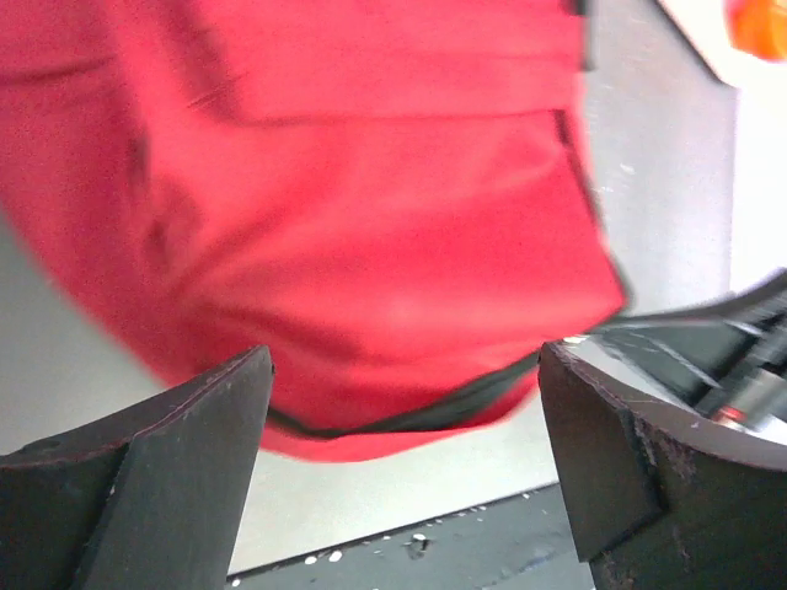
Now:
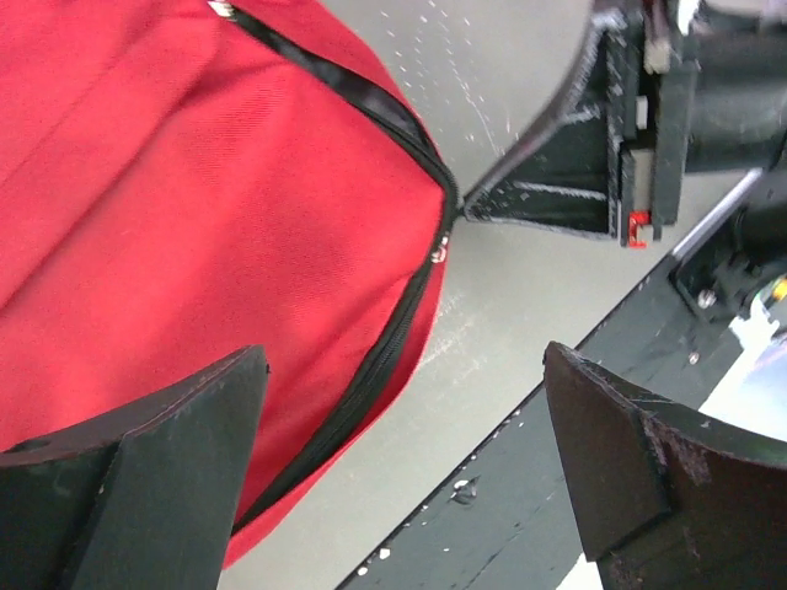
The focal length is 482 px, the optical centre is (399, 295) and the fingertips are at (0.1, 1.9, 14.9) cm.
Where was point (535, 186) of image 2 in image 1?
[666, 348]
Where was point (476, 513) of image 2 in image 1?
[417, 569]
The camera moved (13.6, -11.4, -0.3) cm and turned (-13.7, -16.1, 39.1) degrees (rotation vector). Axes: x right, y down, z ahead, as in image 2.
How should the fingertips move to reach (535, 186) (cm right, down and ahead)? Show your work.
Match in image 1: (666, 348)
Lens distortion: small
With the camera's turn undone = (666, 348) rotated by (13.7, 16.1, -39.1) degrees = (813, -50)
Shift in x = 813 - 535 = 278 px
Pixels from centre = 813 - 399 = 414 px
Depth = (focal length * move right - pixels from centre * move ahead) / shift = (482 * 13.6 - 414 * (-0.3)) / 278 = (6555.2 - (-124.2)) / 278 = 6679.4 / 278 = 24.0 cm
Right of the camera = (x - centre x) * depth / focal length = (535 - 399) * 24.0 / 482 = 6.8 cm
Down from the camera = (y - centre y) * depth / focal length = (186 - 295) * 24.0 / 482 = -5.4 cm
From the fingertips = (right, down, depth) - fingertips = (6.8, -5.4, 24.0) - (0.1, 1.9, 14.9) = (6.7, -7.3, 9.1) cm
Between the fingers? no
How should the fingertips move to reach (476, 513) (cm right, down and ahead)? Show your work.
Match in image 1: (417, 569)
Lens distortion: small
With the camera's turn undone = (417, 569) rotated by (13.7, 16.1, -39.1) degrees = (676, 343)
Shift in x = 676 - 476 = 200 px
Pixels from centre = 676 - 399 = 277 px
Depth = (focal length * move right - pixels from centre * move ahead) / shift = (482 * 13.6 - 277 * (-0.3)) / 200 = (6555.2 - (-83.1)) / 200 = 6638.3 / 200 = 33.2 cm
Right of the camera = (x - centre x) * depth / focal length = (476 - 399) * 33.2 / 482 = 5.3 cm
Down from the camera = (y - centre y) * depth / focal length = (513 - 295) * 33.2 / 482 = 15.0 cm
From the fingertips = (right, down, depth) - fingertips = (5.3, 15.0, 33.2) - (0.1, 1.9, 14.9) = (5.2, 13.1, 18.3) cm
Between the fingers? no
